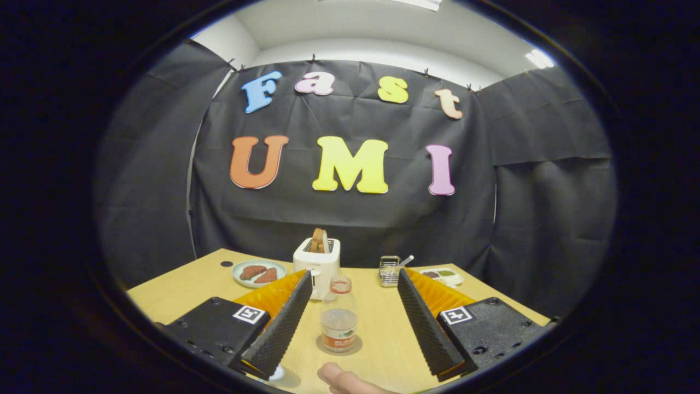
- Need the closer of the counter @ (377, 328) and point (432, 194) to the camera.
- the counter @ (377, 328)
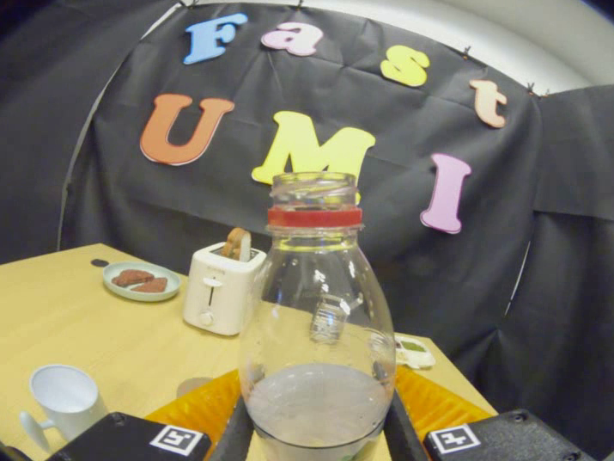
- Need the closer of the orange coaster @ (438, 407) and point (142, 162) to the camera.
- the orange coaster @ (438, 407)
